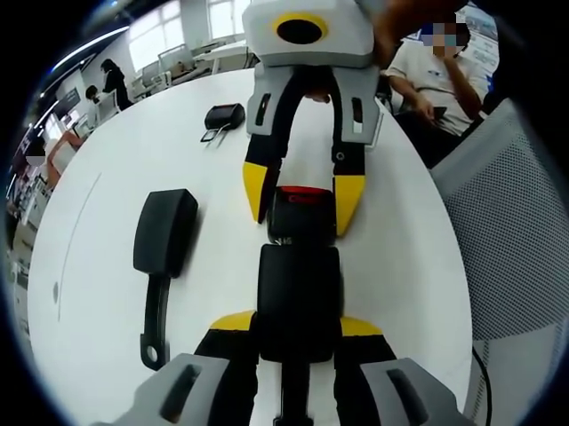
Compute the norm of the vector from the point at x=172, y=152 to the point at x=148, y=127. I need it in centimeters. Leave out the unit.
17.9

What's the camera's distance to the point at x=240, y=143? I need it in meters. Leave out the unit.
0.210

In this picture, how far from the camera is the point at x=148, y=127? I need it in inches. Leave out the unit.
10.4

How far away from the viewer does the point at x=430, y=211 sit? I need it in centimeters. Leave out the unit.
16.6

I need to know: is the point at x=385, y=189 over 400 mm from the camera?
No.

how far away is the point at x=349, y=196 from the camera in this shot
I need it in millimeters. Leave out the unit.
125

